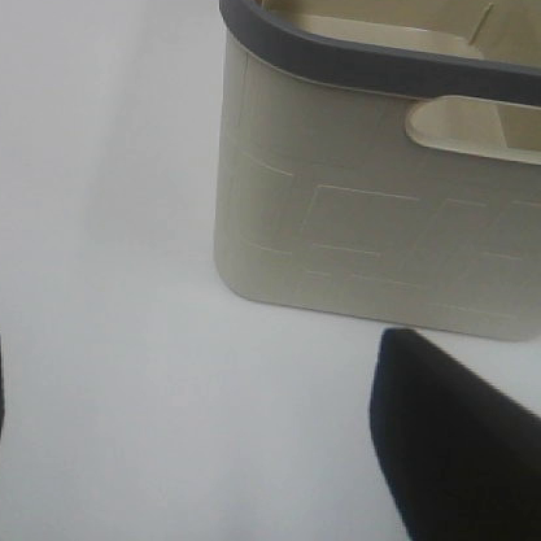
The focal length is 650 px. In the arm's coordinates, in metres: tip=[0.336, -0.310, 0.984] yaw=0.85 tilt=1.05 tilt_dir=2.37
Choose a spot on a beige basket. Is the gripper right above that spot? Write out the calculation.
Beige basket: at (383, 230)
Going straight down, the gripper lands: below the picture
Gap right in the picture ~ 0.114 m
Gap up in the picture ~ 0.143 m
Picture right, in the arm's axes = (cos(yaw), sin(yaw)) = (cos(0.85), sin(0.85)) = (0.660, 0.751)
Picture up, in the arm's axes = (-sin(yaw), cos(yaw)) = (-0.751, 0.660)
Move = gap right * picture right + gap up * picture up = 0.114 * (0.660, 0.751) + 0.143 * (-0.751, 0.660) = (-0.032, 0.180) m
Target = tip + move = (0.336, -0.310) + (-0.032, 0.180) = (0.304, -0.130) m
Length of the move = sqrt((-0.032)**2 + 0.180**2) = 0.183 m
Lined up (within 0.02 m)? 0.183 >= 0.02, so no
